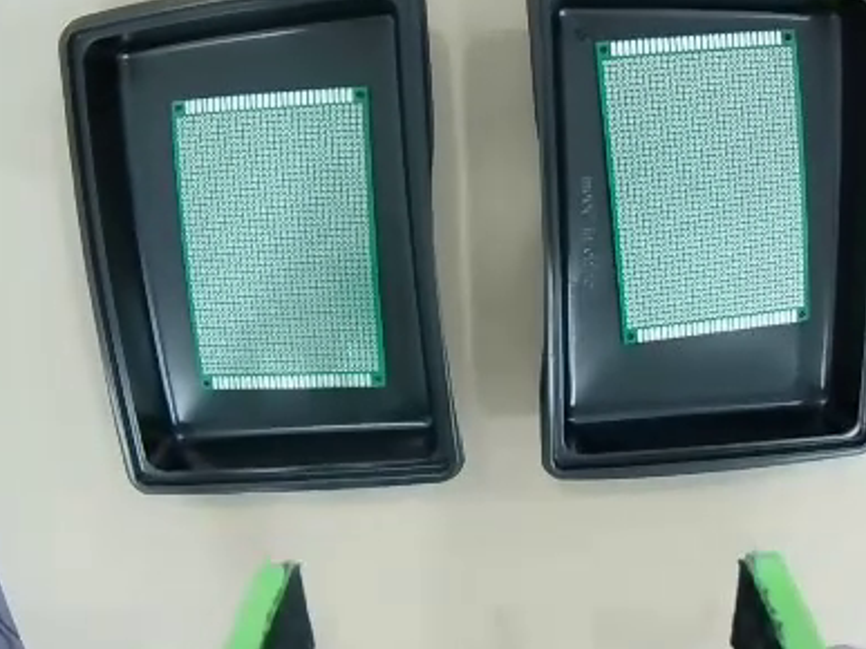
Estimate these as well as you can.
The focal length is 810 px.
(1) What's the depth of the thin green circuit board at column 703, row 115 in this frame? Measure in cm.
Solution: around 30.1 cm
